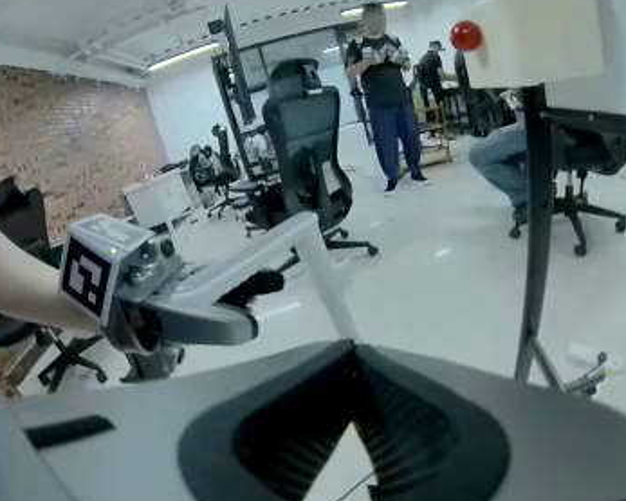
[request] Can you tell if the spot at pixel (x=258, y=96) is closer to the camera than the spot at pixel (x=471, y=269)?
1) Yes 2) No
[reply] 2)
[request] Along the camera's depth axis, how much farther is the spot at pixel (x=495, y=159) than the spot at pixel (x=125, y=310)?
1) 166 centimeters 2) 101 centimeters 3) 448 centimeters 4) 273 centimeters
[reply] 2)
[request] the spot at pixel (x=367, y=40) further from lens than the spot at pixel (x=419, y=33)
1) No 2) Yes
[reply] 1)
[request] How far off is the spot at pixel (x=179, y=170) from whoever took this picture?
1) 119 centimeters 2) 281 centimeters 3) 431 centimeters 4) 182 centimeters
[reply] 3)
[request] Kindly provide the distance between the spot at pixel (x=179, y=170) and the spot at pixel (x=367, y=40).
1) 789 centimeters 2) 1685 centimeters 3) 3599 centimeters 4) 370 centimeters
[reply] 4)
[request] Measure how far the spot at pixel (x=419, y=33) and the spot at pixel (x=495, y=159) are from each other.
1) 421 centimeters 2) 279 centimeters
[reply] 1)
